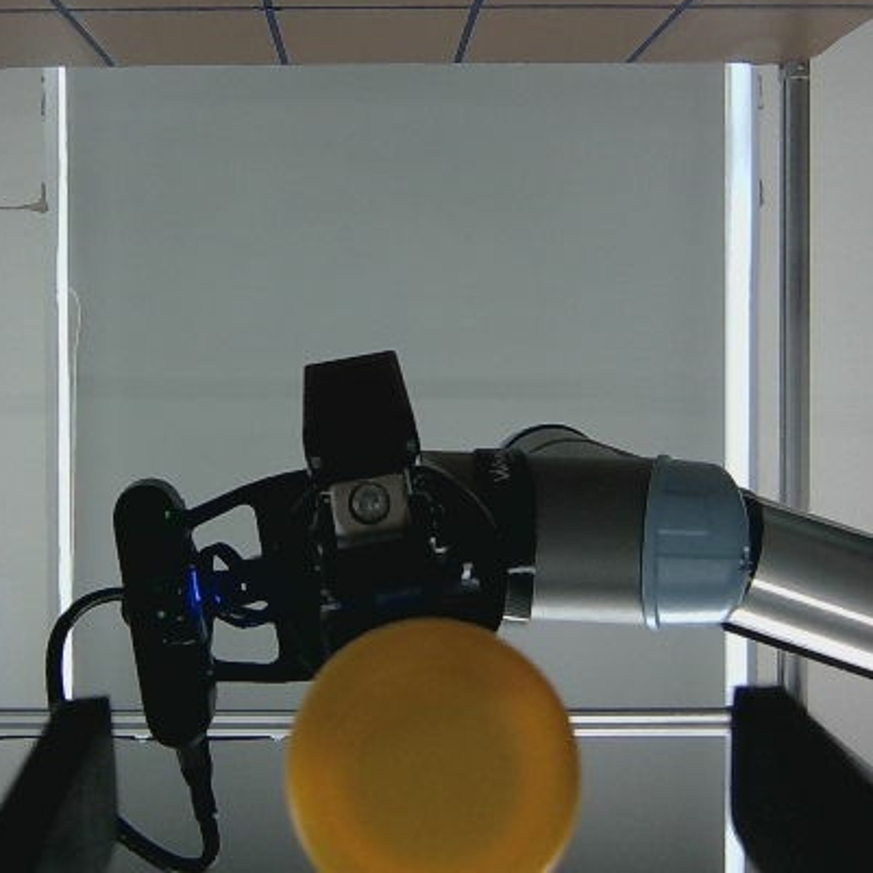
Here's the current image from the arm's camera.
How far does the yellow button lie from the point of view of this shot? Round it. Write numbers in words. thirteen centimetres
